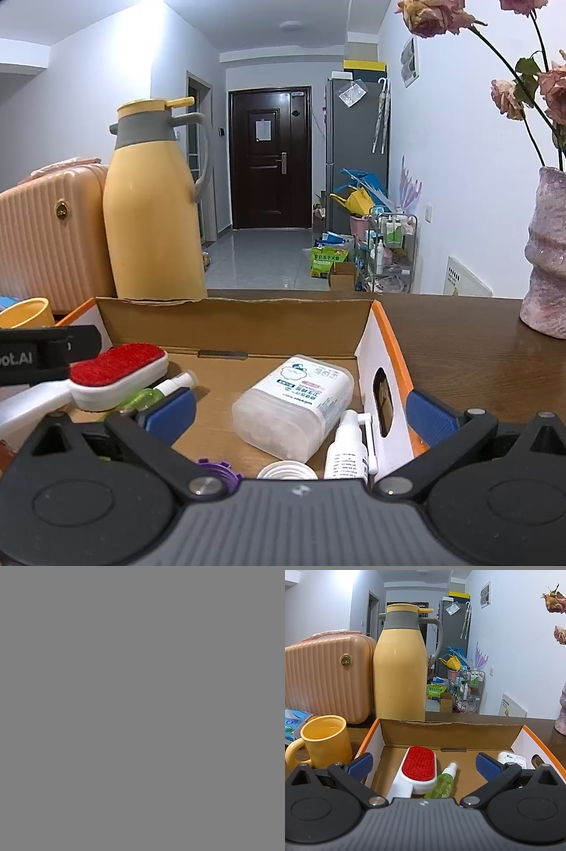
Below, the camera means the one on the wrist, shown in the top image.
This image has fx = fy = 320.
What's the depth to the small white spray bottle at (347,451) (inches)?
7.5 in
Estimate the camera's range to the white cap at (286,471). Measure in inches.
7.3 in
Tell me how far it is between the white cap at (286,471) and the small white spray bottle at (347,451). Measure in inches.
1.7 in
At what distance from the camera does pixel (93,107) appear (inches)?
89.2 in
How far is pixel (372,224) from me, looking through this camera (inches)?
79.1 in
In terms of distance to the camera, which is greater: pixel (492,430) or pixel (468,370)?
pixel (468,370)
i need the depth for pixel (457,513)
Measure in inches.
1.5 in
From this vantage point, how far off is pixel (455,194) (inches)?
49.2 in
